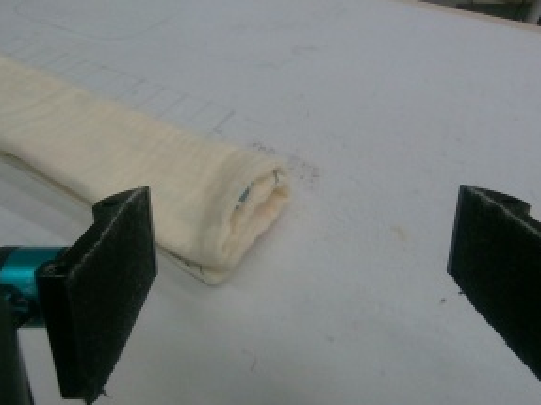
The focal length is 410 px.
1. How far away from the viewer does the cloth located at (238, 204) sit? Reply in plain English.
About 18.4cm from the camera.
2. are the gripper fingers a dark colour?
yes, they're black
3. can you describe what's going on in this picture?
a folded cream-coloured cloth is lying on a pale surface with some faint marks and smudges on it. two dark gripper fingers reach in from the left and right edges, and nothing is held between them.
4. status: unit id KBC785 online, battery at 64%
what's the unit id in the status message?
the unit id is KBC785.
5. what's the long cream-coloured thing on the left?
a folded cloth
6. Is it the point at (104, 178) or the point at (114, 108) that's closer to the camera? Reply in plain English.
The point at (104, 178), it seems.
